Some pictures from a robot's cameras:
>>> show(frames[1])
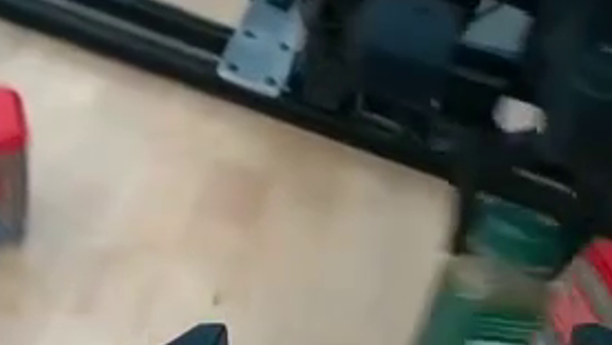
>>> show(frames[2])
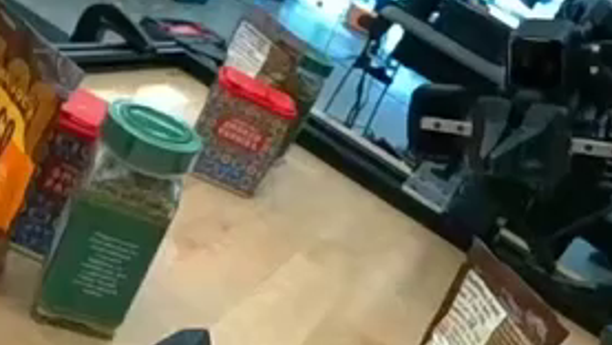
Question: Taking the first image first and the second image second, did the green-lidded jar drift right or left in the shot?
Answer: left

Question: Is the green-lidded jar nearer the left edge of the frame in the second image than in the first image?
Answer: yes

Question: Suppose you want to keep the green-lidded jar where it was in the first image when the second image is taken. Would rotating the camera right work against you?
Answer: yes

